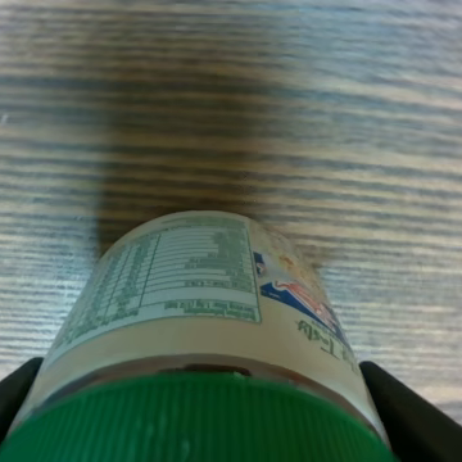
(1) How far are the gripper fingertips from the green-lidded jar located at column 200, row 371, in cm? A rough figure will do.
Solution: Approx. 4 cm.
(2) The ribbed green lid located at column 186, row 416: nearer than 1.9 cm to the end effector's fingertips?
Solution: No.
